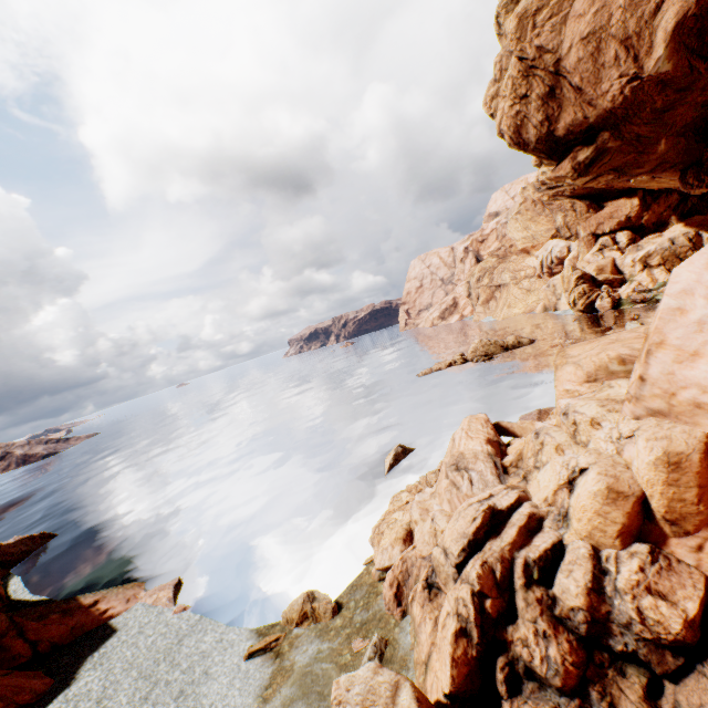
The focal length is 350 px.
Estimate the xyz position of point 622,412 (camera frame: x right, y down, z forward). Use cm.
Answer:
(687, 149, 907)

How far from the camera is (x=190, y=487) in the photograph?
37188 mm

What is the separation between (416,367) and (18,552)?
172 feet

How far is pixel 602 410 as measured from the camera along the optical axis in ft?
32.3

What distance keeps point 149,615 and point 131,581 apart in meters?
6.06

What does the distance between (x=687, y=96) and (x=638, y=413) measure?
105ft

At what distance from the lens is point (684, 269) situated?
7.71 metres

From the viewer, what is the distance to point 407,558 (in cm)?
1274

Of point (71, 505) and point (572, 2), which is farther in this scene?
point (71, 505)

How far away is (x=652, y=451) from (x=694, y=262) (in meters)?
4.18

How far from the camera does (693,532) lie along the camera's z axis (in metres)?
7.69

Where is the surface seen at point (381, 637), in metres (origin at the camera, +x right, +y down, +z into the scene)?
(0.90, 9.41, 11.73)

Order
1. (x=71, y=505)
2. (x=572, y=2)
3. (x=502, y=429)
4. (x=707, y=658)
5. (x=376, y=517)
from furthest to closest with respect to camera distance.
(x=71, y=505) → (x=572, y=2) → (x=376, y=517) → (x=502, y=429) → (x=707, y=658)

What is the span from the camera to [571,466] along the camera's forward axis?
392 inches

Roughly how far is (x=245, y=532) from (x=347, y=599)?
11.5m

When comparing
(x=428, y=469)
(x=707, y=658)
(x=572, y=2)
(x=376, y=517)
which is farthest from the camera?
(x=572, y=2)

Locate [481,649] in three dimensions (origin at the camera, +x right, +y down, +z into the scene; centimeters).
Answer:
(305, 707, 846)

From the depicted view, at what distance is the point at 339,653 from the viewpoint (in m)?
12.4

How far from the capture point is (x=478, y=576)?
8.80 meters

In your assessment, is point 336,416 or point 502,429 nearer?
point 502,429

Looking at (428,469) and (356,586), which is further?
(428,469)

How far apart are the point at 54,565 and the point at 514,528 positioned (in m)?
36.8

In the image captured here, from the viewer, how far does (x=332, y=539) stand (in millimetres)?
19984
